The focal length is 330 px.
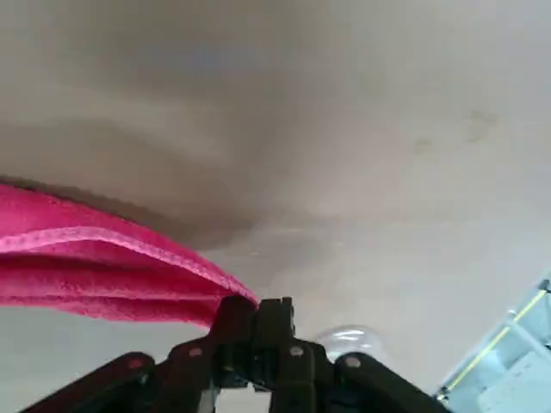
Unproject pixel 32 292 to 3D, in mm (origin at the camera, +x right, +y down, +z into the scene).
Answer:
(-110, 37, 147)

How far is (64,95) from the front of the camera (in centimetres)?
11.5

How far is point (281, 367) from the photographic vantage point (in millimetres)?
92

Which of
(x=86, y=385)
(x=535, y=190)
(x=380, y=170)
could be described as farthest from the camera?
(x=535, y=190)

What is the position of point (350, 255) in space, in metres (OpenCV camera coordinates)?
(0.046, 0.028, 0.209)

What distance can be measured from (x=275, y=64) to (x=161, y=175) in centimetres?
6.6

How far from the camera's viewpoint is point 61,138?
0.12 metres

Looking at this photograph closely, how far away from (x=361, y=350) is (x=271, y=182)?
8.01 inches

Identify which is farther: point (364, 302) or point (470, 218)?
point (364, 302)

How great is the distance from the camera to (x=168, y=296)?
160 mm

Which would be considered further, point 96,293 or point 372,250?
point 372,250

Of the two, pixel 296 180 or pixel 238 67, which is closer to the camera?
pixel 238 67

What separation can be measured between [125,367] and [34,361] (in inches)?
6.07

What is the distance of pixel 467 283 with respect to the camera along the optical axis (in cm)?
26.8

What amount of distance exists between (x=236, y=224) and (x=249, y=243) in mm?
16

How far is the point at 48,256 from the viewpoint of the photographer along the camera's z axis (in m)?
0.15

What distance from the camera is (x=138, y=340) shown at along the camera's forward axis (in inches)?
8.22

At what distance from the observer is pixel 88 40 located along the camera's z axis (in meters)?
0.11

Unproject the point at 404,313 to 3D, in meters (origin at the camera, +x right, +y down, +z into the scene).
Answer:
(0.104, 0.085, 0.273)

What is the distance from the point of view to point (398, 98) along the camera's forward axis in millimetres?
149

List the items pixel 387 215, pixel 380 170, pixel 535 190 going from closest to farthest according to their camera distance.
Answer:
pixel 380 170, pixel 387 215, pixel 535 190

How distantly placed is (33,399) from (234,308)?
19.1 centimetres

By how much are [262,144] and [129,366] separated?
0.319ft
